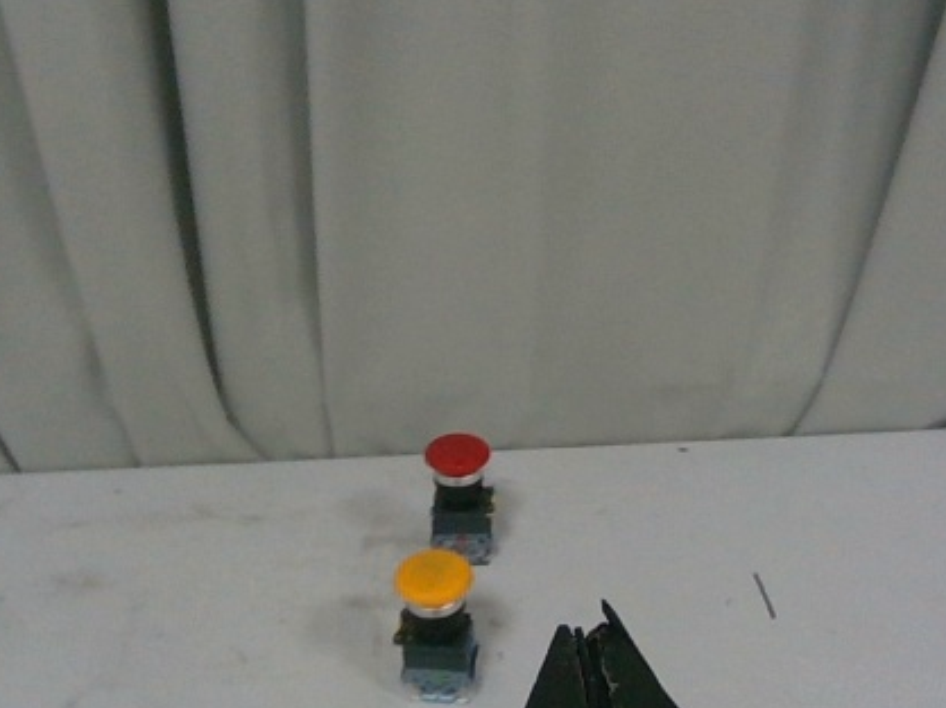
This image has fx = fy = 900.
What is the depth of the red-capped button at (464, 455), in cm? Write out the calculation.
Real size ≈ 3.6 cm
Edges: (426, 455), (489, 455)
Size in pixels = 489 - 426 = 63 px
Distance = focal length · real size / size in pixels = 900 · 3.6 / 63 = 51.4 cm
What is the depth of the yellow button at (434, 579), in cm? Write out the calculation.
Real size ≈ 3.7 cm
Edges: (394, 579), (471, 579)
Size in pixels = 471 - 394 = 77 px
Distance = focal length · real size / size in pixels = 900 · 3.7 / 77 = 43.2 cm
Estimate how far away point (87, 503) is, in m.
0.610
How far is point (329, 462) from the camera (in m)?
0.644
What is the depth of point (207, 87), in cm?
47.3
